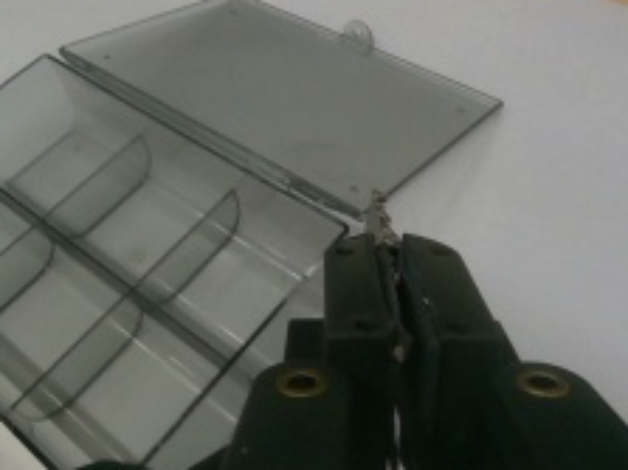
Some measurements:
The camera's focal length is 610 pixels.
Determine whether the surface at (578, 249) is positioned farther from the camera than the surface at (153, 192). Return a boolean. False
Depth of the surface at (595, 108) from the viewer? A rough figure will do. ~300 mm.
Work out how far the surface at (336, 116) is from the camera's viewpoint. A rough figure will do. ~313 mm.
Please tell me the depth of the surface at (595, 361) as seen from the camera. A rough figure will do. ~228 mm.
